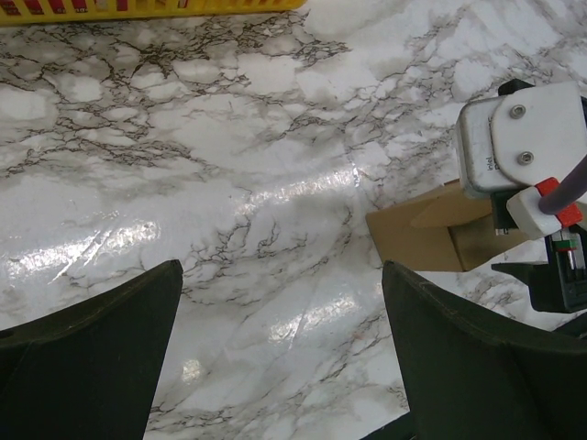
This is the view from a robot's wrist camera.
Which way should the end effector shift to line up with the yellow basket seen at (19,16), left or right? Tell me briefly.
left
After a 8.5cm push forward along its pointing axis, is the end effector still shy of the yellow basket seen at (19,16)?
Yes.
how far ahead of the gripper tips is the box seen at (453,247) along its axis
Tell me briefly.
The box seen at (453,247) is 7.9cm ahead.
Which way to the box seen at (453,247) from the tool tip, left or right? Tell me briefly.
Right, I think.
